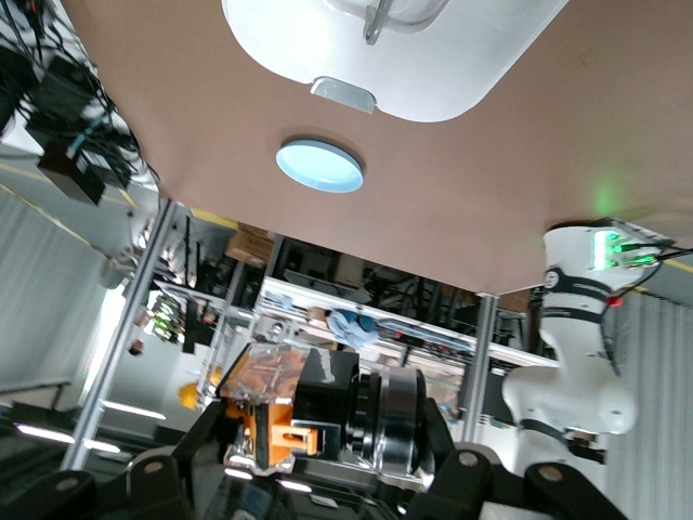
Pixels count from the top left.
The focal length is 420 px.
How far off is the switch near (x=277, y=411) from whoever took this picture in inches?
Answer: 5.2 inches
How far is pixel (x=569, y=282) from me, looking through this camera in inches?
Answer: 32.2 inches
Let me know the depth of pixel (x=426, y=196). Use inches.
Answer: 35.7 inches
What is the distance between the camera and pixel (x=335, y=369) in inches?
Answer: 5.7 inches
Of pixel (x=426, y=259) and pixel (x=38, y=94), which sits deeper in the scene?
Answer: pixel (x=426, y=259)
